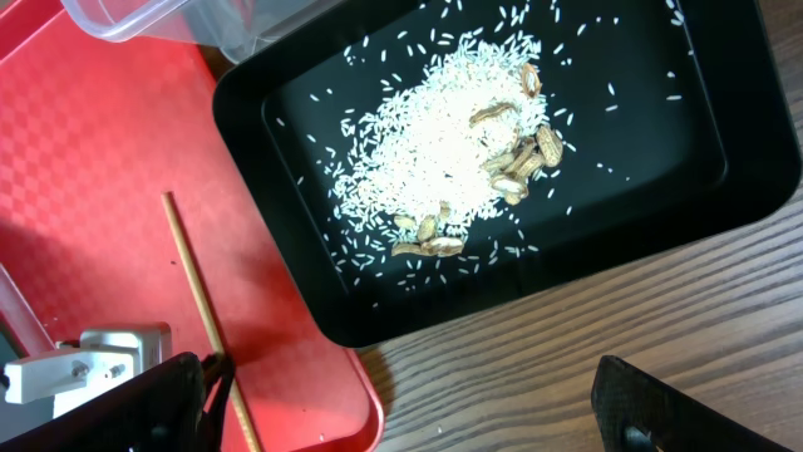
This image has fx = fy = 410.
How far is the red serving tray seen at x=109, y=139 from my fingertips in cm? Use a full sentence. The Euclidean distance from the gripper fingertips to the red serving tray seen at x=109, y=139 is 32.0 centimetres.
What is the vertical displacement of the black tray seen at x=698, y=152 from the gripper axis in the gripper frame in cm? Use a full sentence. The vertical component of the black tray seen at x=698, y=152's offset from the gripper axis, in the wrist image, is 1.3 centimetres up.
Tell me if the black tray seen at x=698, y=152 is further right than the fingers. Write 1 for yes and 0 for no. 1
how much further forward from the jaw tips to the black tray seen at x=698, y=152
In cm, please. Use a full sentence. The approach depth from the fingertips to the black tray seen at x=698, y=152 is about 15.5 centimetres.
